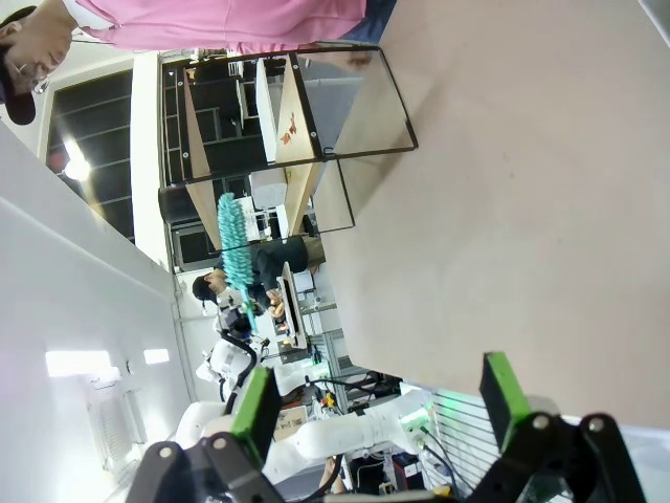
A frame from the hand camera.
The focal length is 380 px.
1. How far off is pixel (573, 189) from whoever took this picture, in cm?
28
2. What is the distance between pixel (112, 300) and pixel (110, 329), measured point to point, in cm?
33
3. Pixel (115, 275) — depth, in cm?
339
